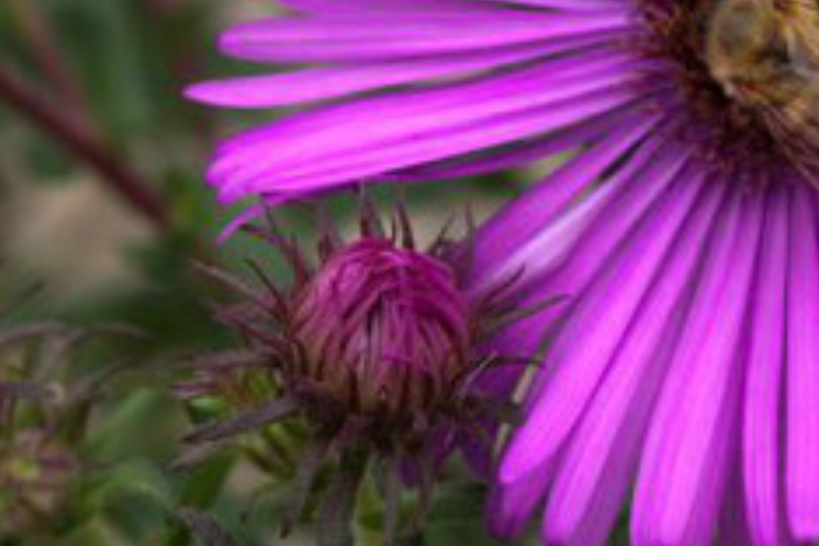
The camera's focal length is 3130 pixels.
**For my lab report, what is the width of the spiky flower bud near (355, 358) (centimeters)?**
1.4cm

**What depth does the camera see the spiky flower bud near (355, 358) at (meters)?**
0.129m

